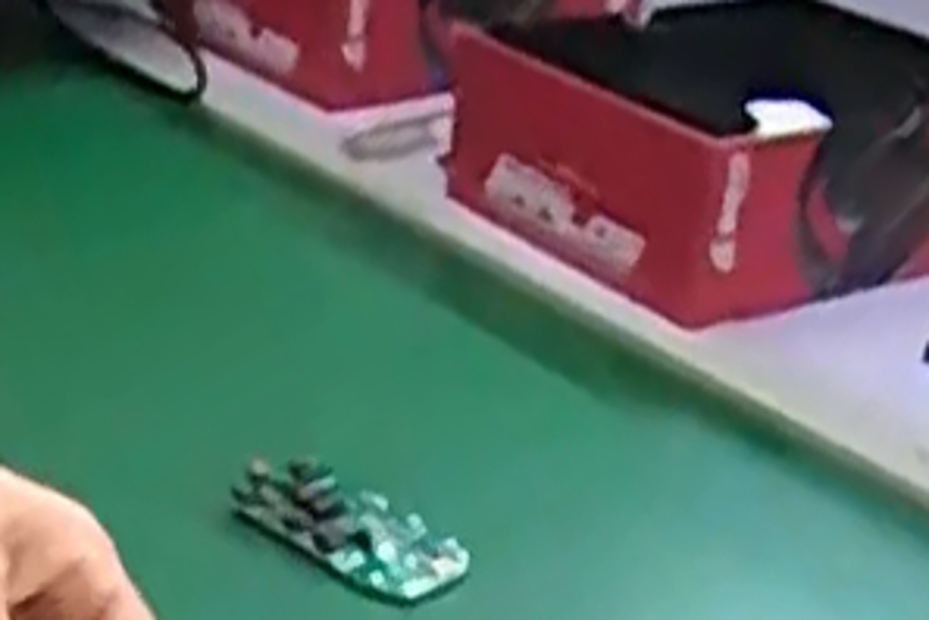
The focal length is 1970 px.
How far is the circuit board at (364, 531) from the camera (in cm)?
71.4
